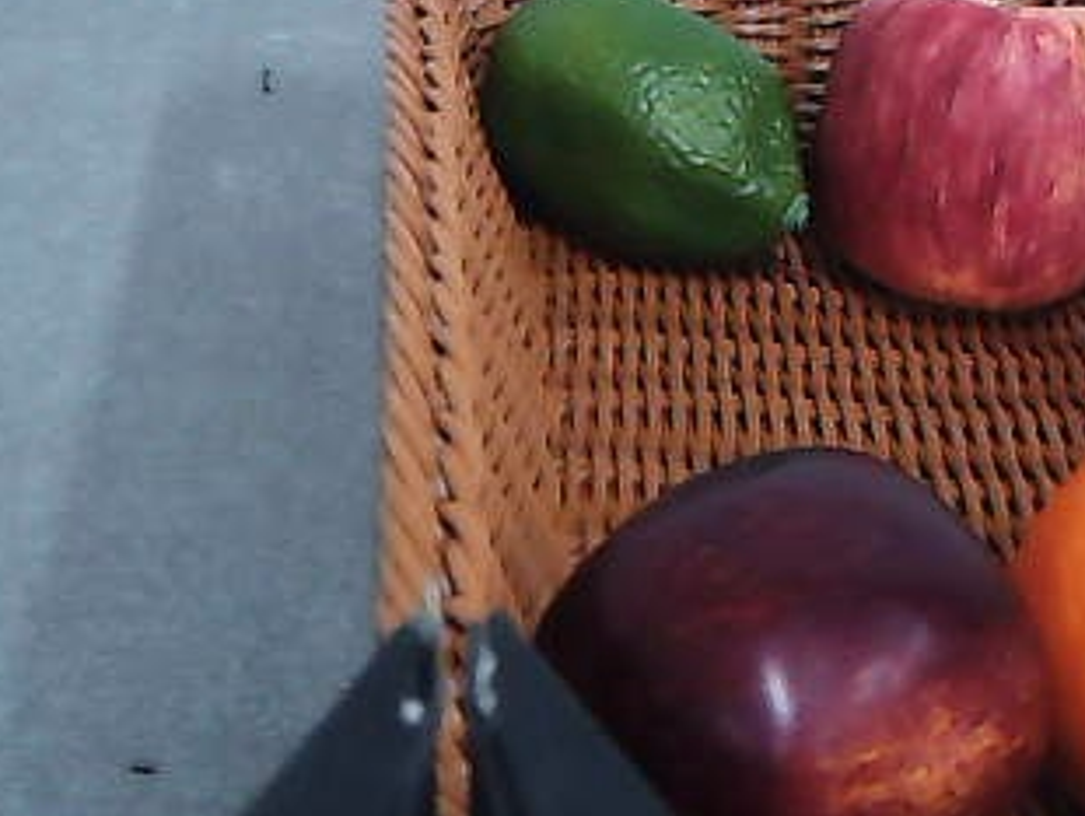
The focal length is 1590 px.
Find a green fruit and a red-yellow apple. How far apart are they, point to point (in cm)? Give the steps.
Green fruit: pixel (638, 127), depth ~ 34.6 cm
Red-yellow apple: pixel (988, 127), depth ~ 32.8 cm
Offset in the image plane ~ 7.0 cm
Depth offset = 34.6 - 32.8 = 1.8 cm
Total distance = sqrt(offset in the image plane**2 + depth offset**2) = sqrt(7.0**2 + 1.8**2) = 7.2 cm
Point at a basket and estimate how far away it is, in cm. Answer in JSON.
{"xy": [558, 383], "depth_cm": 33.4}
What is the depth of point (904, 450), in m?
0.33
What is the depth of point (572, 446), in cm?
31.6
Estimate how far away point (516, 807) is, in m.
0.10
